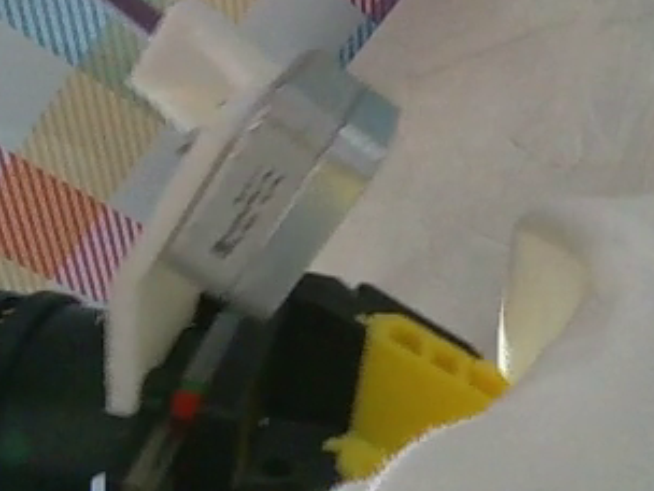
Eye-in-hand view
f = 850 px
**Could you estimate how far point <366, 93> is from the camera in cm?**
Around 16.2 centimetres.

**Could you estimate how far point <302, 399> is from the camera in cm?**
Around 21.6 centimetres.

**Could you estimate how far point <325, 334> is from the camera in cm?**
Around 21.0 centimetres.

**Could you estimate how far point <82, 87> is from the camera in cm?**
Around 67.1 centimetres.

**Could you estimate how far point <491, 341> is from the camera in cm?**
Around 41.6 centimetres.

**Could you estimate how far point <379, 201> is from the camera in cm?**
Around 54.9 centimetres.

